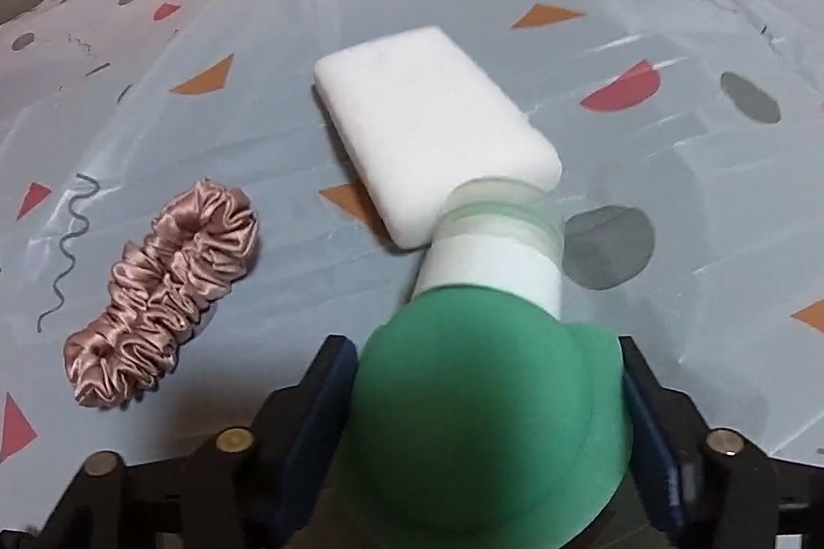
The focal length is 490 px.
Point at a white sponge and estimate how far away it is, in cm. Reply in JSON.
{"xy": [422, 124], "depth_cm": 15.5}
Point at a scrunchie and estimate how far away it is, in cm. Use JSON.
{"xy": [198, 249], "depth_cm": 13.1}
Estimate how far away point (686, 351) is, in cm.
11.8
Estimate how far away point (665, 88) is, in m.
0.184
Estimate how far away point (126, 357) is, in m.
0.110
